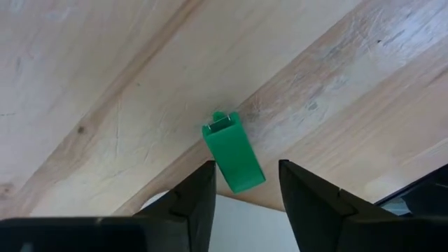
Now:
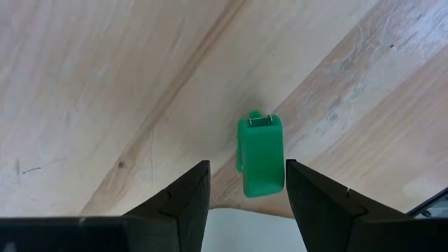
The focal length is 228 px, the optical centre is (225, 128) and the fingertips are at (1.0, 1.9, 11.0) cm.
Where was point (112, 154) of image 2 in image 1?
[71, 117]
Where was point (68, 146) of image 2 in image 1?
[18, 101]
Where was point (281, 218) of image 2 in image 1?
[255, 206]
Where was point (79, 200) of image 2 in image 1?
[28, 166]
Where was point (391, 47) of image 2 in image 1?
[378, 43]
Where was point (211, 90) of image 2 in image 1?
[189, 60]
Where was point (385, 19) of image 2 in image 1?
[377, 12]
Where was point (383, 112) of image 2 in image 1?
[361, 107]
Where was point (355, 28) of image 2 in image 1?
[348, 15]
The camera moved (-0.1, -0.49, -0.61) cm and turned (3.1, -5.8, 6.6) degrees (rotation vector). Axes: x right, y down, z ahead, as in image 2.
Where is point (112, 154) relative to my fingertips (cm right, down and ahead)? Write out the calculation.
Same point in image 1: (71, 117)
Lens distortion: small
Without the rotation = (71, 117) rotated by (-3.1, 5.8, -6.6) degrees = (103, 145)
Parallax in x = 103 - 112 = -9 px, too small to triangulate
Depth ≈ 10.6 cm
Right of the camera = (x - centre x) * depth / focal length = (112 - 225) * 10.6 / 228 = -5.3 cm
Down from the camera = (y - centre y) * depth / focal length = (154 - 128) * 10.6 / 228 = 1.2 cm
Offset = (right, down, depth) - fingertips = (-5.3, 1.2, 10.6) - (1.0, 1.9, 11.0) = (-6.3, -0.7, -0.4) cm
Between the fingers? no
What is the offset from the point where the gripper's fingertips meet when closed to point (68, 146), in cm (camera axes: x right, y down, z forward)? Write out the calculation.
Same point in image 1: (18, 101)
Lens distortion: small
Without the rotation = (18, 101) rotated by (-3.1, 5.8, -6.6) degrees = (56, 136)
Parallax in x = 56 - 68 = -12 px
Pixels from centre = 56 - 225 = -169 px
Depth = (focal length * move right - pixels from centre * move ahead) / parallax = (228 * (-0.1) - (-169) * (-0.61)) / (-12) = (-22.8 - 103.09) / (-12) = -125.89 / (-12) = 10.5 cm
Right of the camera = (x - centre x) * depth / focal length = (68 - 225) * 10.5 / 228 = -7.2 cm
Down from the camera = (y - centre y) * depth / focal length = (146 - 128) * 10.5 / 228 = 0.8 cm
Offset = (right, down, depth) - fingertips = (-7.2, 0.8, 10.5) - (1.0, 1.9, 11.0) = (-8.2, -1.1, -0.5) cm
Between the fingers? no
